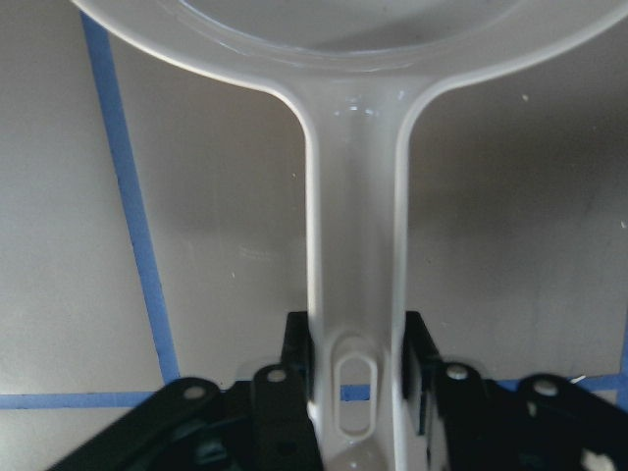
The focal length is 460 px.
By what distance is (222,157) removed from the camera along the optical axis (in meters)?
0.204

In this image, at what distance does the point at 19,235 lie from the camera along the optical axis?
0.722 feet

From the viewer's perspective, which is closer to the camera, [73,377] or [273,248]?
[273,248]

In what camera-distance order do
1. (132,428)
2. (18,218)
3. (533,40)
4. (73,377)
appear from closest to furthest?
(132,428), (533,40), (18,218), (73,377)

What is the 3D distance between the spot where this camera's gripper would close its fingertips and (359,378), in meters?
0.084

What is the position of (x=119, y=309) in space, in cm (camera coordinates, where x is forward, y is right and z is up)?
(23.1, -10.2, -3.8)

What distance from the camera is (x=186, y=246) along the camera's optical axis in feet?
0.717

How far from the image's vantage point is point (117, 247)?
22.0 centimetres

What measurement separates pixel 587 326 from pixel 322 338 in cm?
14.6

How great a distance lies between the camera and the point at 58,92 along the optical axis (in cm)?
19.7

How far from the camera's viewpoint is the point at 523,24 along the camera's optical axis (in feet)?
0.559

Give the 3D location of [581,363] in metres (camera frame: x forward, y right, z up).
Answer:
(0.232, 0.131, -0.066)

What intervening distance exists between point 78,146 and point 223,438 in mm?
159

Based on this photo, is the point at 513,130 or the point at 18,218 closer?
the point at 513,130

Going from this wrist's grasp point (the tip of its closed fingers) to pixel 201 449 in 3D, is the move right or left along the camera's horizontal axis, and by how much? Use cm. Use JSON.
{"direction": "left", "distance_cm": 3.8}

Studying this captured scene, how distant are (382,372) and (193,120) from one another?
13.0 centimetres

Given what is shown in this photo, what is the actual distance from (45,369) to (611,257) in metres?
0.291

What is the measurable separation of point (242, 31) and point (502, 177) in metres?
0.126

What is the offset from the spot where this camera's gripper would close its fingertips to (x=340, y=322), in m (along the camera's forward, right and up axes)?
(0.001, -0.005, 0.008)

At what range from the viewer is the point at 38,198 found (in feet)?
0.701

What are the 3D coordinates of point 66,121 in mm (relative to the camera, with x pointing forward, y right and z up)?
(201, -112, 49)

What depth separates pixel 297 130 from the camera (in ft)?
0.656

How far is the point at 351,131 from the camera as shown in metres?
0.155

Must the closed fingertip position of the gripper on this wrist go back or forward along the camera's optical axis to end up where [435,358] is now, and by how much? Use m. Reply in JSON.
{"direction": "back", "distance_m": 0.037}

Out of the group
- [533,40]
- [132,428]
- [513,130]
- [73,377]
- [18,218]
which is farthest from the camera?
[73,377]

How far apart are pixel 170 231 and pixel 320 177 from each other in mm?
95

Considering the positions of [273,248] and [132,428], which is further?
[273,248]
